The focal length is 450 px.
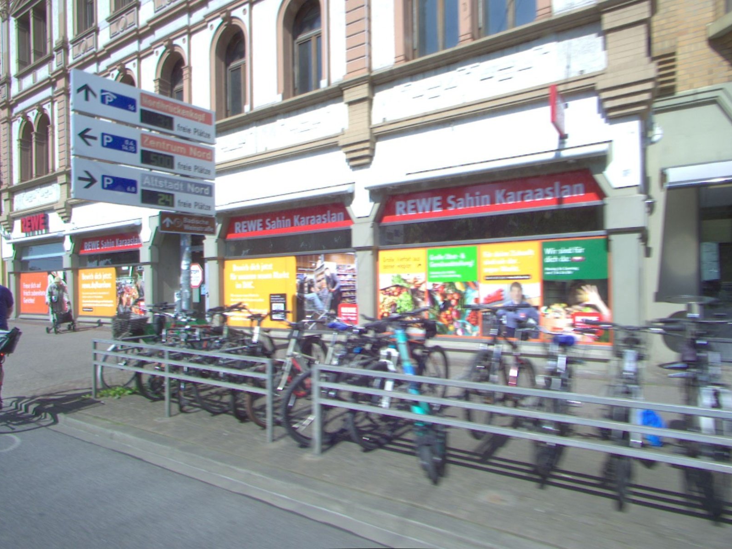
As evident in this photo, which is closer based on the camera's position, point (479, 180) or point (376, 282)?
point (479, 180)

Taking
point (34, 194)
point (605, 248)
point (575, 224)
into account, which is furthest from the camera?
point (34, 194)

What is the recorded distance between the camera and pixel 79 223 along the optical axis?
50.8ft

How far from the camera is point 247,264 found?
1128 centimetres

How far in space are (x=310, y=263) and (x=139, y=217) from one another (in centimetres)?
656

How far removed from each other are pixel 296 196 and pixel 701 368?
7.85 meters

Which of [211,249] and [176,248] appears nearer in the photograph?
[211,249]

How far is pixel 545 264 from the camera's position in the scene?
728 cm

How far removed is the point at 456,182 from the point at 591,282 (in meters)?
2.75

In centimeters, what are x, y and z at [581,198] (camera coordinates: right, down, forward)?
(340, -116, 700)

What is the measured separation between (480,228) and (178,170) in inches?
349

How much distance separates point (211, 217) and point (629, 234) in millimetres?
6690

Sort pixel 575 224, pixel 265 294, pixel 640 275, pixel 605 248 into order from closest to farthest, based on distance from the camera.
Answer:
pixel 640 275, pixel 605 248, pixel 265 294, pixel 575 224

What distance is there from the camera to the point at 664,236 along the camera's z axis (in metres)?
7.46

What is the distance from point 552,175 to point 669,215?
2182 millimetres

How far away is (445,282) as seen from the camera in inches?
326

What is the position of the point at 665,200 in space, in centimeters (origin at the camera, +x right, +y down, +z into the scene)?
(505, -120, 744)

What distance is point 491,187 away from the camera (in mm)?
7813

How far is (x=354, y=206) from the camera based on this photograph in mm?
9159

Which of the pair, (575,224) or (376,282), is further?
(575,224)

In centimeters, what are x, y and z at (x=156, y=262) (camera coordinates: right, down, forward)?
(-610, -34, 1329)

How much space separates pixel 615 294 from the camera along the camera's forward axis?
6550mm

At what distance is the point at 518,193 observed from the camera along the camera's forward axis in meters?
7.54
